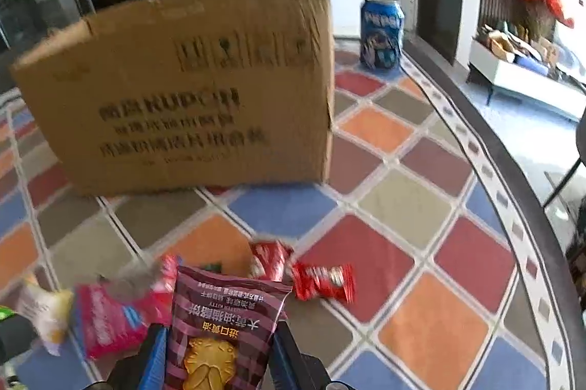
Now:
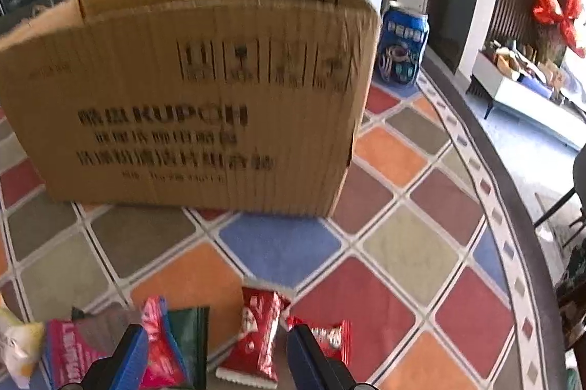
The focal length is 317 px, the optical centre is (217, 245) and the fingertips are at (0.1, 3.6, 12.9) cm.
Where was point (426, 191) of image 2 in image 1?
[415, 155]
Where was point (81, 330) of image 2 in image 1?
[108, 290]
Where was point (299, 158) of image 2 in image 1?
[286, 127]
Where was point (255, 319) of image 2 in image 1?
[262, 264]
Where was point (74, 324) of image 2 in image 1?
[101, 285]
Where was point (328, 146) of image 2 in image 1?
[307, 113]
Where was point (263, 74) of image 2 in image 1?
[244, 60]
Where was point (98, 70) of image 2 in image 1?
[113, 71]
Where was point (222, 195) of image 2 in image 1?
[227, 171]
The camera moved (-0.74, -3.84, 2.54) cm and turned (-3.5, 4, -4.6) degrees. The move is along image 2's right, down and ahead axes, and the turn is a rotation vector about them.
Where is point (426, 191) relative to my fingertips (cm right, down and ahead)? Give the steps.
Match in image 1: (415, 155)
Lens distortion: too large to triangulate
Estimated depth ≈ 23.0 cm
Right of the camera ≈ 18.2 cm
Down from the camera ≈ -4.8 cm
Offset = (right, down, depth) - fingertips = (18.2, -4.8, 23.0) - (0.1, 3.6, 12.9) = (18.1, -8.4, 10.1) cm
Between the fingers? no
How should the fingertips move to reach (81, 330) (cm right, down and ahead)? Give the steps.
Match in image 1: (108, 290)
Lens distortion: too large to triangulate
Estimated depth ≈ 16.3 cm
Right of the camera ≈ -7.7 cm
Down from the camera ≈ 4.8 cm
Offset = (right, down, depth) - fingertips = (-7.7, 4.8, 16.3) - (0.1, 3.6, 12.9) = (-7.8, 1.2, 3.4) cm
Between the fingers? no
